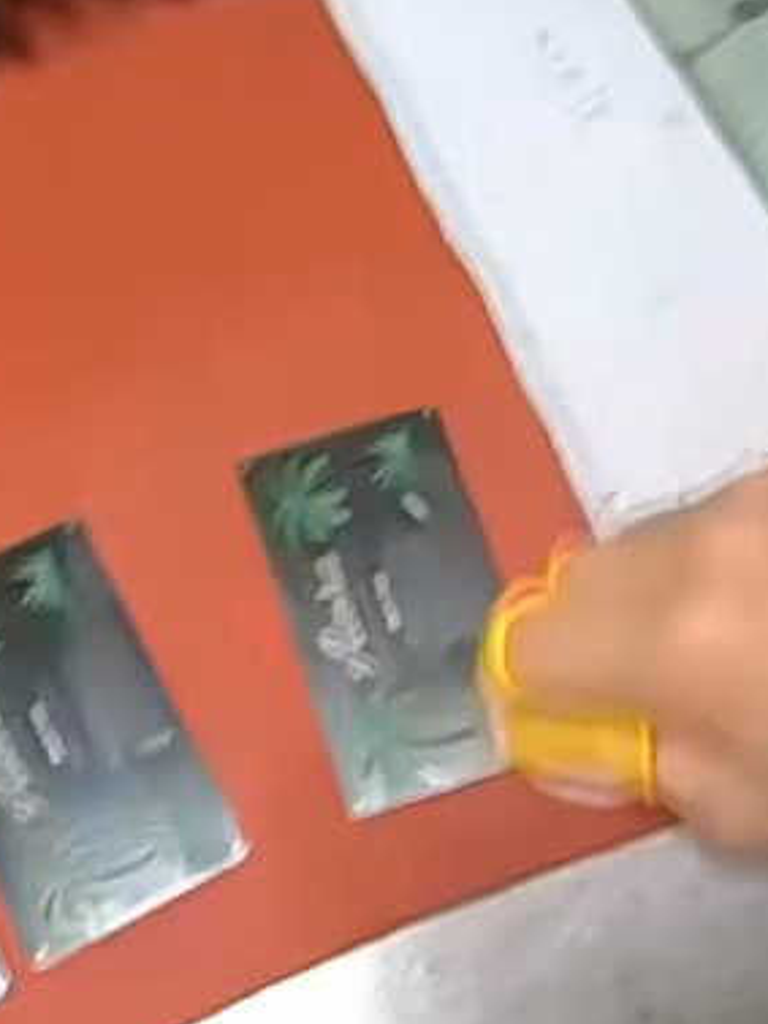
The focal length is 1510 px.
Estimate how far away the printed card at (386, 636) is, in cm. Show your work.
Edges: (339, 429), (457, 791)
Physical span ≈ 8.5 cm
Span in pixels = √((457 - 339)² + (791 - 429)²) = 381 px
Depth = focal length × physical span / span in pixels = 1510 × 8.5 / 381 = 33.7 cm
